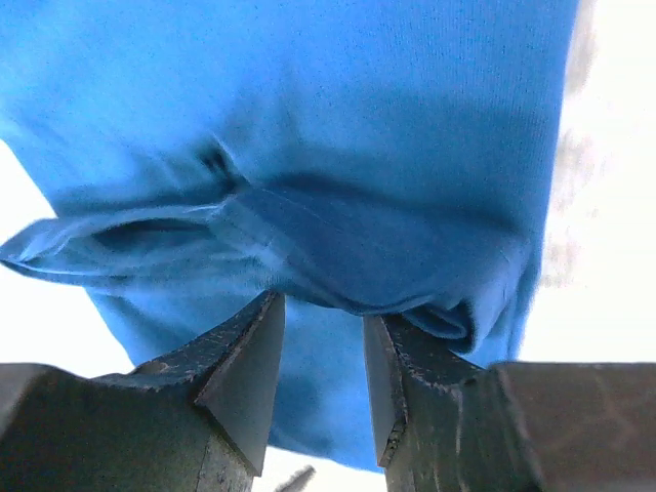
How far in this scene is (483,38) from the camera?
0.334 ft

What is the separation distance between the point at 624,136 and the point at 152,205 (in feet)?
0.547

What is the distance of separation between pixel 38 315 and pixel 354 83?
0.978 feet

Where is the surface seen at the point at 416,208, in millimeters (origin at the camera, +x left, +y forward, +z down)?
(-27, 137, -12)

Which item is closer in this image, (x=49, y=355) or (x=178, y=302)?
(x=178, y=302)

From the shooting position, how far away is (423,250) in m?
0.131

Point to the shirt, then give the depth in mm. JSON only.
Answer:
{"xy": [359, 123], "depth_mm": 125}

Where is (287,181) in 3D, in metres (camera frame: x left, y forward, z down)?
(0.018, 0.150, -0.023)

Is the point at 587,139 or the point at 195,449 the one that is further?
the point at 587,139

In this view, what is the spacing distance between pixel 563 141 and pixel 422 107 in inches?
1.59

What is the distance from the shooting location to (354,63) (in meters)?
0.114

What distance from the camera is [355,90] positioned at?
0.119m

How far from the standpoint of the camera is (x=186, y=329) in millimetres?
201

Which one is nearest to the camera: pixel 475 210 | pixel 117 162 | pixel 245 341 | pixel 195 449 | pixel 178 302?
pixel 195 449

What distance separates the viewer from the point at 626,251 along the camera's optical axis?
0.408 ft

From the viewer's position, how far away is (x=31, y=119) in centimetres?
15.7

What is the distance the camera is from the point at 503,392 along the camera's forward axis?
33mm

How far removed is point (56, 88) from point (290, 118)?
88 millimetres
